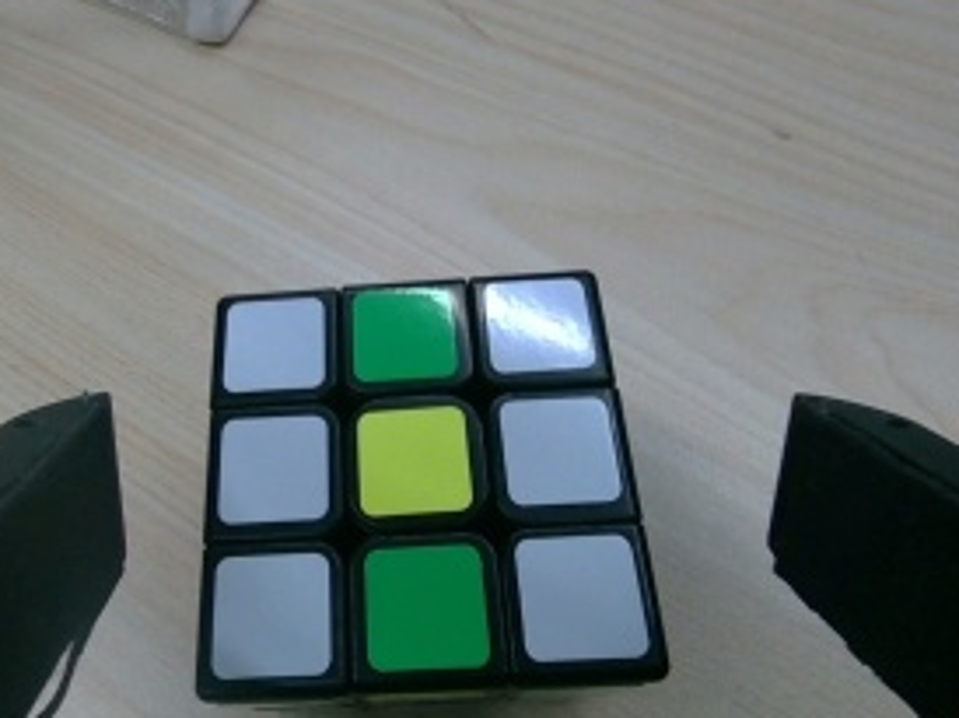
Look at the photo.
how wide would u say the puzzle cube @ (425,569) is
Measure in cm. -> approx. 5.5 cm
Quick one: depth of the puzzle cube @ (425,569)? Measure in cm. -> approx. 9.4 cm
